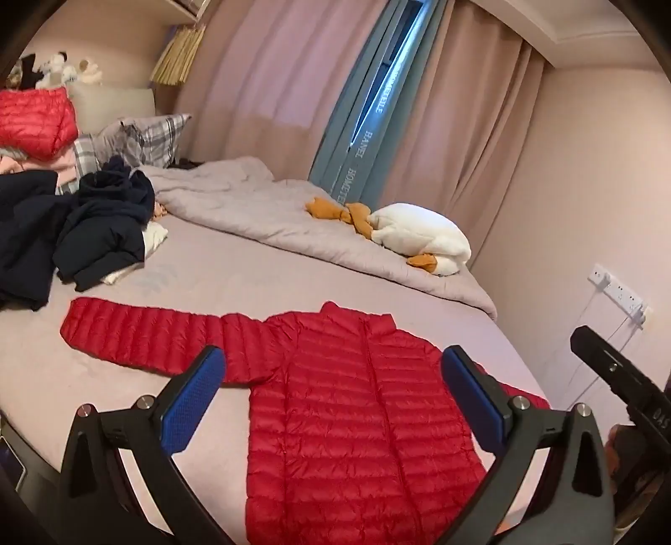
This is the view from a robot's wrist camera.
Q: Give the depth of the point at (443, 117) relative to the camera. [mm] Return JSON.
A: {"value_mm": 1269}
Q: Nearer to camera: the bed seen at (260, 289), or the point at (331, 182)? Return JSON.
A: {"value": "bed seen at (260, 289)"}
